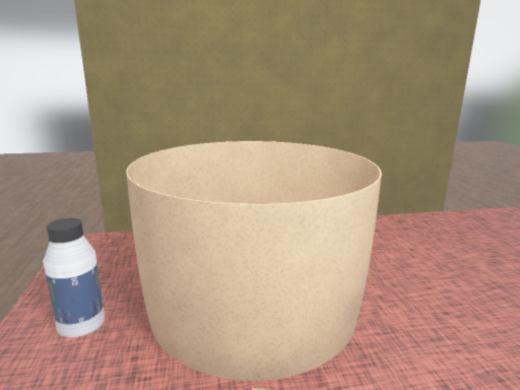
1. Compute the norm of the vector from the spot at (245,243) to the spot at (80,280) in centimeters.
18.6cm.
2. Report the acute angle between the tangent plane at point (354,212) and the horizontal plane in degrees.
90 degrees.
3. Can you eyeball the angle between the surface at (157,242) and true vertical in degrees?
1 degree.
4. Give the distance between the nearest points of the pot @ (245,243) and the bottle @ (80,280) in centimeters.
4.0cm.
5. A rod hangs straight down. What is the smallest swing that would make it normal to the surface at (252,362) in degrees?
84 degrees.
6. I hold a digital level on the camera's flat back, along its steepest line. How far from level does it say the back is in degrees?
71 degrees.
